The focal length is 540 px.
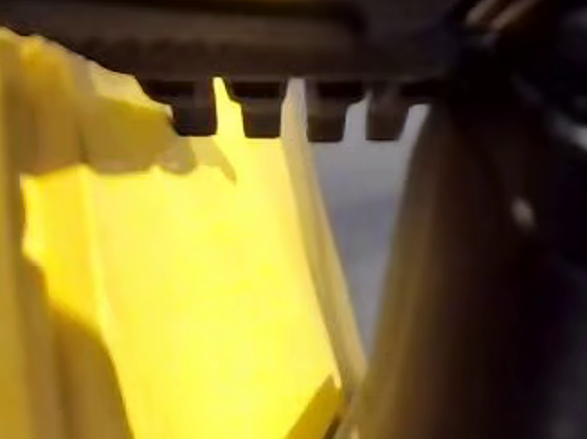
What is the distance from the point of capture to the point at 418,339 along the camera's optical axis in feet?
0.222

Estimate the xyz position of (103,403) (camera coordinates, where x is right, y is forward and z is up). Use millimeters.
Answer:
(-45, 133, -44)

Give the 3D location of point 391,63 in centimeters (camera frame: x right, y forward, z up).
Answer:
(1.3, 6.9, 2.0)

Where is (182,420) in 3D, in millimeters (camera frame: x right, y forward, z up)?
(-29, 144, -52)

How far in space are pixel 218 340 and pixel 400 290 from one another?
96mm

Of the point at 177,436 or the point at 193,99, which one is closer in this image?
the point at 193,99

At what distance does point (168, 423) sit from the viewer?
0.462ft

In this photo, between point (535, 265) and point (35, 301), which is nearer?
point (535, 265)

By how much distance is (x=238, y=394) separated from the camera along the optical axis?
15.9 cm

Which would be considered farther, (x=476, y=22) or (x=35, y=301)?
(x=35, y=301)

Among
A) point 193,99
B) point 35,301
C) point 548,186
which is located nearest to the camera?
point 548,186

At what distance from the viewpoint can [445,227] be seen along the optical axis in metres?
0.063

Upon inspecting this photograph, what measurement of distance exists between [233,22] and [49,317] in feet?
0.339

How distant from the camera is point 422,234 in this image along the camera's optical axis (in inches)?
2.68

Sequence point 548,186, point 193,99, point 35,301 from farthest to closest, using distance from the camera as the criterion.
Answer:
point 35,301
point 193,99
point 548,186

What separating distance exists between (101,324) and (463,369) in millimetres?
99

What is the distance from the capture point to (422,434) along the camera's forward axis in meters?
0.070

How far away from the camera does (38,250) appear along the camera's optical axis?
5.46 inches

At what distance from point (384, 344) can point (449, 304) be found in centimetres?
2.1

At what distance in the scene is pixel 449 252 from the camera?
6.1 cm

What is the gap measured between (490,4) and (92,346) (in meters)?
0.118

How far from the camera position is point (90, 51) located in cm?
6.6

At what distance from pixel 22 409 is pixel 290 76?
0.109m
